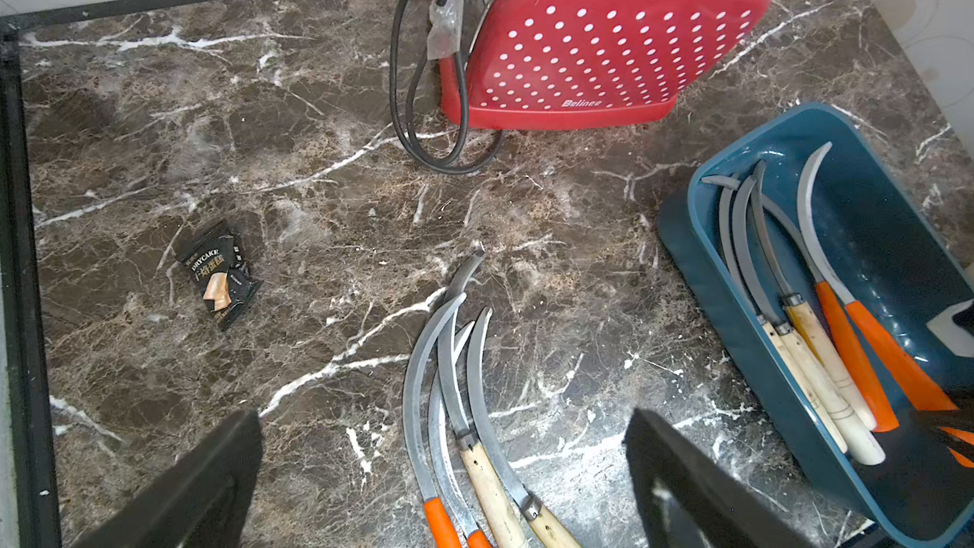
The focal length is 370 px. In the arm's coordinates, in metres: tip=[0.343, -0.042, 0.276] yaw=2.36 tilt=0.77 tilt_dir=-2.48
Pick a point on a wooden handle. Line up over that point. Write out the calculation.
Wooden handle: pixel (495, 502)
Spot straight below the gripper: (409, 362)
Error right in the image ≈ 0.075 m
Error up in the image ≈ -0.103 m
Image right, in the arm's axes = (cos(yaw), sin(yaw)) = (cos(2.36), sin(2.36)) = (-0.710, 0.704)
Image up, in the arm's axes = (-sin(yaw), cos(yaw)) = (-0.704, -0.710)
Move = error right × image right + error up × image up = 0.075 × (-0.710, 0.704) + (-0.103) × (-0.704, -0.710) = (0.019, 0.126) m
Goal = tip + move = (0.343, -0.042) + (0.019, 0.126) = (0.362, 0.084) m
Length of the move = √(0.019² + 0.126²) = 0.127 m
Already lined up (within 0.02 m)? 0.127 ≥ 0.02, so no
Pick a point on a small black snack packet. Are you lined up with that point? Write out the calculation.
Small black snack packet: pixel (214, 262)
Spot straight below the gripper: (409, 362)
Error right in the image ≈ -0.174 m
Error up in the image ≈ 0.081 m
Image right, in the arm's axes = (cos(yaw), sin(yaw)) = (cos(2.36), sin(2.36)) = (-0.710, 0.704)
Image up, in the arm's axes = (-sin(yaw), cos(yaw)) = (-0.704, -0.710)
Move = error right × image right + error up × image up = -0.174 × (-0.710, 0.704) + 0.081 × (-0.704, -0.710) = (0.067, -0.180) m
Goal = tip + move = (0.343, -0.042) + (0.067, -0.180) = (0.410, -0.222) m
Length of the move = √(0.067² + (-0.180)²) = 0.192 m
Lined up (within 0.02 m)? 0.192 ≥ 0.02, so no
